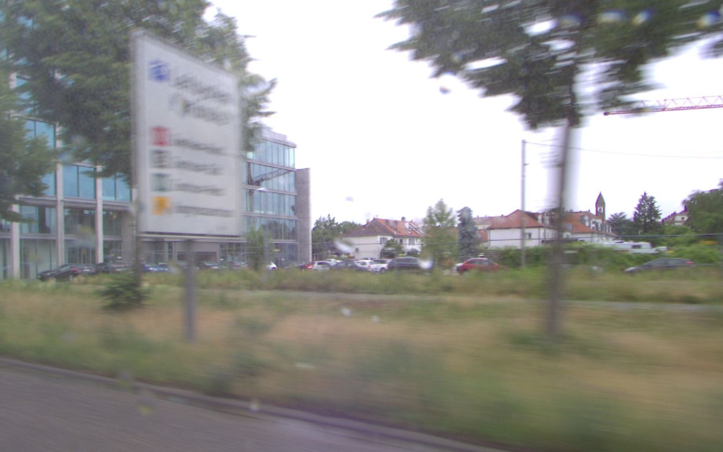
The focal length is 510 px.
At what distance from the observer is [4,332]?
8.52 metres

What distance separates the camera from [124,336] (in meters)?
7.96

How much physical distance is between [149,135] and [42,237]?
4742cm

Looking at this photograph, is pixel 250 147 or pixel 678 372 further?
pixel 250 147

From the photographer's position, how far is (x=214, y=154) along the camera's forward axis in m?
8.87

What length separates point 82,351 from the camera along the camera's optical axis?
7.28m

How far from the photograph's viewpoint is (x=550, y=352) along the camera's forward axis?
7686 mm

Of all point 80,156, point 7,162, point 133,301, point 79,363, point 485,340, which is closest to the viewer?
point 79,363

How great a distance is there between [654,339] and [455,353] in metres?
3.62

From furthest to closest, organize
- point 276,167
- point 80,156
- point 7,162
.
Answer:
point 276,167
point 7,162
point 80,156

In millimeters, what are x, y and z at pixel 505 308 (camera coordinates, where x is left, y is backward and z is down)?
(-3177, -11431, 1765)

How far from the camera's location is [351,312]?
12.7m

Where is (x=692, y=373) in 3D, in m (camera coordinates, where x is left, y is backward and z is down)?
(-4.37, -6.97, 1.89)

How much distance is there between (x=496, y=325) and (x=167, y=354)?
5.75 meters

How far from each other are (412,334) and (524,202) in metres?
26.3

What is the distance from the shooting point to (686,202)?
173 ft

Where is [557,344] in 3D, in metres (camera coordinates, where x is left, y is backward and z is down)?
(-3.00, -7.98, 1.76)

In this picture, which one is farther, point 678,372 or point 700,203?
point 700,203

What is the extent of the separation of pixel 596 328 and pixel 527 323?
1172 millimetres

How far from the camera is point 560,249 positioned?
8.11 metres

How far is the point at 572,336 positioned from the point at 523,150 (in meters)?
28.0

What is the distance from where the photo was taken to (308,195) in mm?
78437

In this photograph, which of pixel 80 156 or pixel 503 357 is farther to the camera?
pixel 80 156
